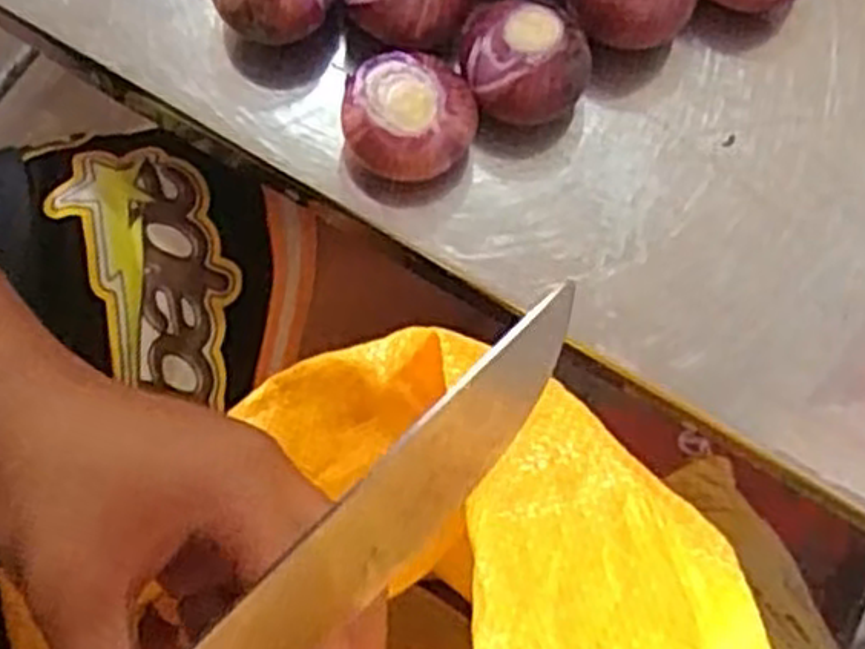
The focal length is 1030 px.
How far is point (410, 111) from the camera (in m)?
0.403
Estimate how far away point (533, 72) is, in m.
0.405
